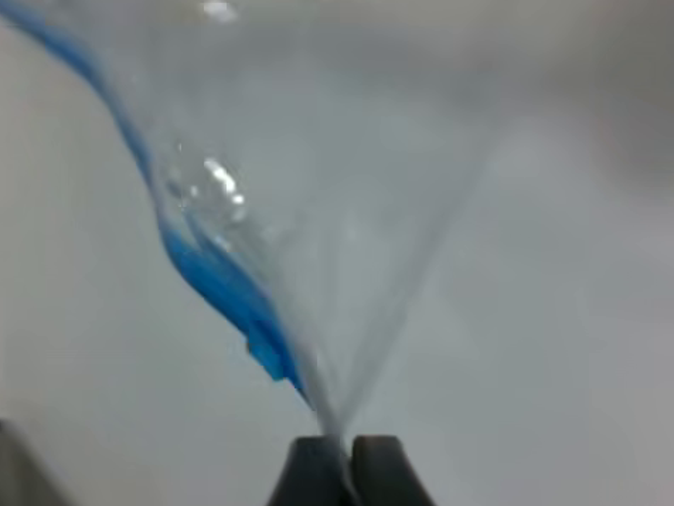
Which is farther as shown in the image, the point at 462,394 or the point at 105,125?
the point at 105,125

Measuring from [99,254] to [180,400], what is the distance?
0.183 ft

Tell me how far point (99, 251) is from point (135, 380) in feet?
0.14

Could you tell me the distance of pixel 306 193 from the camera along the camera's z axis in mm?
201

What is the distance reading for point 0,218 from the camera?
0.33m

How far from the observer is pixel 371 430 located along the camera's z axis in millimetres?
204

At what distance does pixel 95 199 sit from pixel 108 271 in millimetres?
24

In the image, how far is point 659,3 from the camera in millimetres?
131

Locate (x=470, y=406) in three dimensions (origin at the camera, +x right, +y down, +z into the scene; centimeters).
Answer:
(2.8, 3.2, 17.9)

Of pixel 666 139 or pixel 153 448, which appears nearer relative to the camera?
pixel 666 139

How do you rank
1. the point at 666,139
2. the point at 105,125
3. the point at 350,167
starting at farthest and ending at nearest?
1. the point at 105,125
2. the point at 350,167
3. the point at 666,139

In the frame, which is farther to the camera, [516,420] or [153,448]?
[153,448]

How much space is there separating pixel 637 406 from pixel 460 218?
0.05 m

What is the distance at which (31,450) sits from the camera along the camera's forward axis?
364mm

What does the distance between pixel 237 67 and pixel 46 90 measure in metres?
0.10

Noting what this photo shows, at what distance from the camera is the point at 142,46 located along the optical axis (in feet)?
0.78

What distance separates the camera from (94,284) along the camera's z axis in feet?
0.95

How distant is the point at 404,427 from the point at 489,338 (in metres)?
0.04

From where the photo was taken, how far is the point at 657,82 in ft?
0.44

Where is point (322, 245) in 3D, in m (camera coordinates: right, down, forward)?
(-0.003, -0.002, 0.201)

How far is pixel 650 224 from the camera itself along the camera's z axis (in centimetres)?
14.1

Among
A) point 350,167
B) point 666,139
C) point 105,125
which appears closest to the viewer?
point 666,139

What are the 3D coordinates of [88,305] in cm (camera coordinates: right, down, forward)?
(-8.6, 1.8, 29.6)
